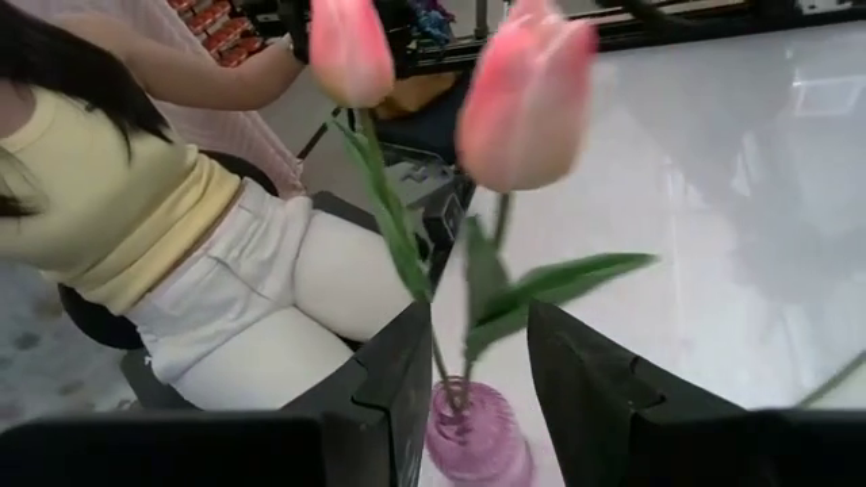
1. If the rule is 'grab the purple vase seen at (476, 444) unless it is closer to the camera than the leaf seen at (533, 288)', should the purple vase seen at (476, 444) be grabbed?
Yes.
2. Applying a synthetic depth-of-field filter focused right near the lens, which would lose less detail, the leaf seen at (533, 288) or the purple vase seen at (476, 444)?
The leaf.
